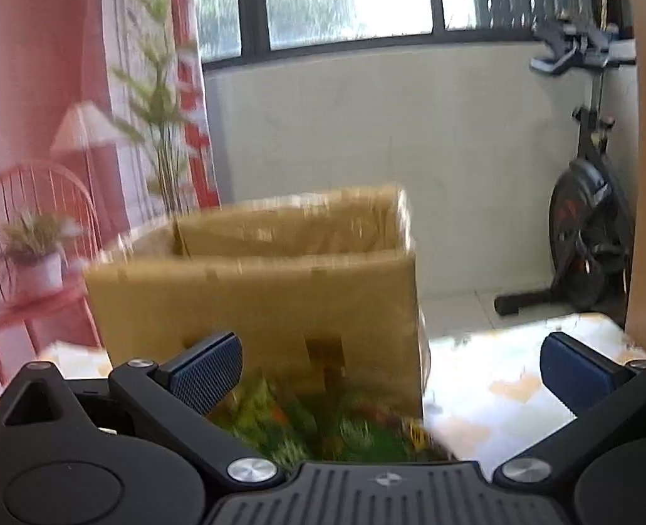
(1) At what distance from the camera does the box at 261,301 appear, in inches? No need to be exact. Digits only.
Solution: 14
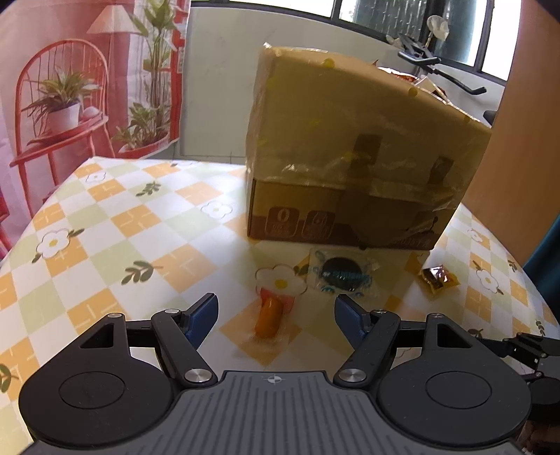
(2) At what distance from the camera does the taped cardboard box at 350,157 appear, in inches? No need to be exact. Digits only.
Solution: 10
